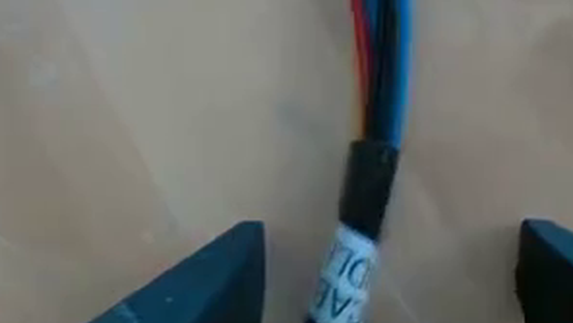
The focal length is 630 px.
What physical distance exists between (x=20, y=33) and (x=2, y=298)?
52mm

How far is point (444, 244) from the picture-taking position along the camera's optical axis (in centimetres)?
11.0

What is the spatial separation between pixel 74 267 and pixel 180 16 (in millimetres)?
52

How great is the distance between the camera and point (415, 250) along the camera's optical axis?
11.0 cm

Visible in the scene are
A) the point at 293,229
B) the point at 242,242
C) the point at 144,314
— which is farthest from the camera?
the point at 293,229

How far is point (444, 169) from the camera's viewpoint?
11.0 cm

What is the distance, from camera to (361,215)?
10.5 centimetres

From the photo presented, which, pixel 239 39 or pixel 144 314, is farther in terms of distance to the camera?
pixel 239 39

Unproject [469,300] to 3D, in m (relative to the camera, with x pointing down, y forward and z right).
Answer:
(0.024, 0.108, 0.032)

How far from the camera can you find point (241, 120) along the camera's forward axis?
0.12 metres

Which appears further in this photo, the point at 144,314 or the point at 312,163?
the point at 312,163

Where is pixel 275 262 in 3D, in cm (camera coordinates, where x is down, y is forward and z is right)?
(1.8, 11.5, -0.2)

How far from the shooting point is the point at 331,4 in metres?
0.12

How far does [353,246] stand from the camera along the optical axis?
104 mm

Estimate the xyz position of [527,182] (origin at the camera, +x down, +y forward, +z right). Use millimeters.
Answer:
(4, 107, 43)

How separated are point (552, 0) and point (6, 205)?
110 mm

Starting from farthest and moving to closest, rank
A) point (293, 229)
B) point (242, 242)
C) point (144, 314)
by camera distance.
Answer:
point (293, 229)
point (242, 242)
point (144, 314)

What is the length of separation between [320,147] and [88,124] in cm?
4.5

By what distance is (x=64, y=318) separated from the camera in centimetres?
12.2

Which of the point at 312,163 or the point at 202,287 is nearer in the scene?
the point at 202,287

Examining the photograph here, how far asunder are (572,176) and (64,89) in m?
0.10

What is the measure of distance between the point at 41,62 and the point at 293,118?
52mm

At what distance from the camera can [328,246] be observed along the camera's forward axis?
0.11 meters
